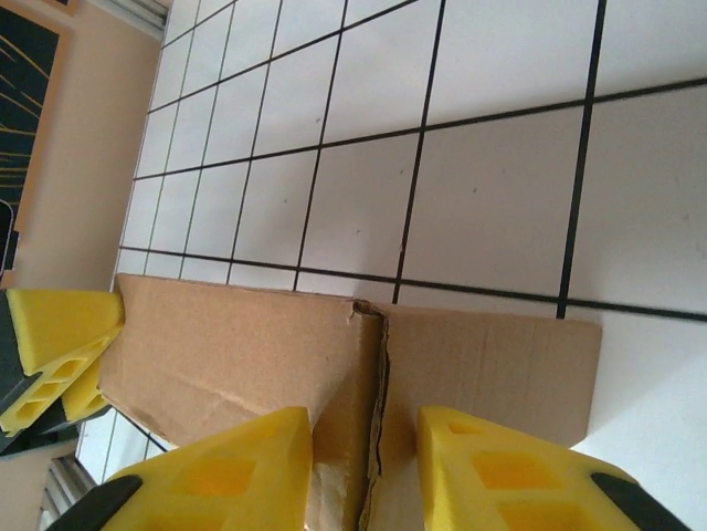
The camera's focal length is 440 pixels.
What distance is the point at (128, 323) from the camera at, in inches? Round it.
Approx. 7 inches.

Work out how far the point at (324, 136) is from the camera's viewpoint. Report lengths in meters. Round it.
Approx. 0.35 meters.

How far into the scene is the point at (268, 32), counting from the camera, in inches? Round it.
Approx. 17 inches.

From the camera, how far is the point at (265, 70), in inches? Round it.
Approx. 17 inches.

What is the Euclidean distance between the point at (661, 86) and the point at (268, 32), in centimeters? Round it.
Approx. 37 centimeters.

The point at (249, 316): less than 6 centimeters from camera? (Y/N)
N.

